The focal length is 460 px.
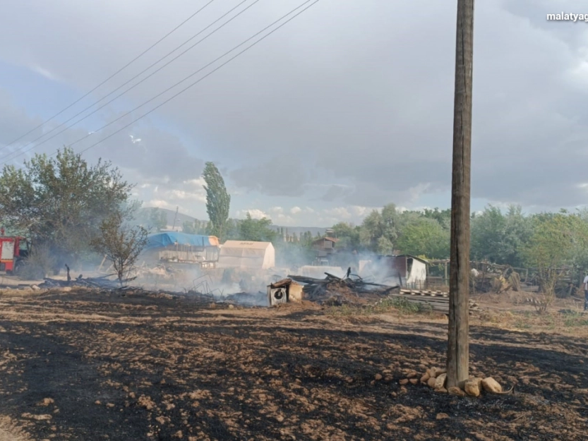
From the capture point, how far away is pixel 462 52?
6526mm

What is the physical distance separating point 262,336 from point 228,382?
403 centimetres

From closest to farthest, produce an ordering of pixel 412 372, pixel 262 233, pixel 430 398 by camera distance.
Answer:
pixel 430 398, pixel 412 372, pixel 262 233

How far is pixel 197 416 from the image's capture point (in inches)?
216

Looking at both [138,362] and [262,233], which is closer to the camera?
[138,362]

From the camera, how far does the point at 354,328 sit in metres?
12.5

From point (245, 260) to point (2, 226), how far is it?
787 inches

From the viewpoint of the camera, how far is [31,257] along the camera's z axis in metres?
30.9

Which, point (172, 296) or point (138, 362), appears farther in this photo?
point (172, 296)

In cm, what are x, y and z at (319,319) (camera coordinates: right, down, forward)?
(77, 309, 1422)

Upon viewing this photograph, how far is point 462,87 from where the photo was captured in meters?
6.51

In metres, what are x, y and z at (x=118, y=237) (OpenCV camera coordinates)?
(-8.86, 0.86, 22.53)

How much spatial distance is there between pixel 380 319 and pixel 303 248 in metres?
45.3

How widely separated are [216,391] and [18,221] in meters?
32.6

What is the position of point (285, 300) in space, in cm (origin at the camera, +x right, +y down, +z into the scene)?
(-35, 313, 1773)

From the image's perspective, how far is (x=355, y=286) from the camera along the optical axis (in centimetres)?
2040

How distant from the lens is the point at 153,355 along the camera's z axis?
8.72 m

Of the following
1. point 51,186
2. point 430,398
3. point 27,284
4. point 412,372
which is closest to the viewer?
point 430,398

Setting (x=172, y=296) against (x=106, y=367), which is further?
(x=172, y=296)

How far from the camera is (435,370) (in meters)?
6.96

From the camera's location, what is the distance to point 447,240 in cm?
4378

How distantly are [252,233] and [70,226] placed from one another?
36849 mm

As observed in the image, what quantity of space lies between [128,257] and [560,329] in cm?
1843
